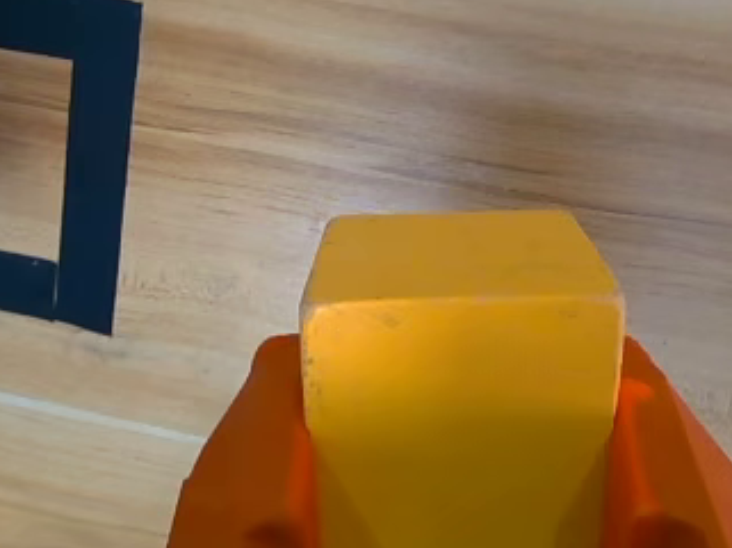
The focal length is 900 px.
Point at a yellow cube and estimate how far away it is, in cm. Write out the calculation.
Position in the image: (461, 332)
Edges: (304, 390), (616, 390)
Span in the image = 616 - 304 = 312 px
Actual span ≈ 4.1 cm
Distance from the camera = focal length · actual span / span in the image = 900 · 4.1 / 312 = 11.8 cm
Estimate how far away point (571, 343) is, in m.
0.115
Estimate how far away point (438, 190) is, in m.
0.260
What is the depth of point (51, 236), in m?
0.279
